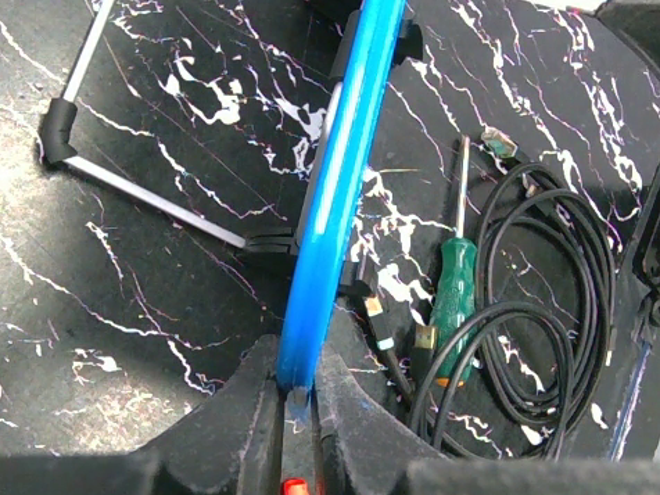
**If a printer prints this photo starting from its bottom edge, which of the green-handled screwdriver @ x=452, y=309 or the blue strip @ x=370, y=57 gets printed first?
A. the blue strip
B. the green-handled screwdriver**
B

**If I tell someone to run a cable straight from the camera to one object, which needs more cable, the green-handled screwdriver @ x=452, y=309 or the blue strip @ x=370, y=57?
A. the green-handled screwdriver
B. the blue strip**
A

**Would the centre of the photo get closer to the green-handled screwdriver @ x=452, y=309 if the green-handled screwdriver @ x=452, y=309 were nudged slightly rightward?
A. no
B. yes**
A

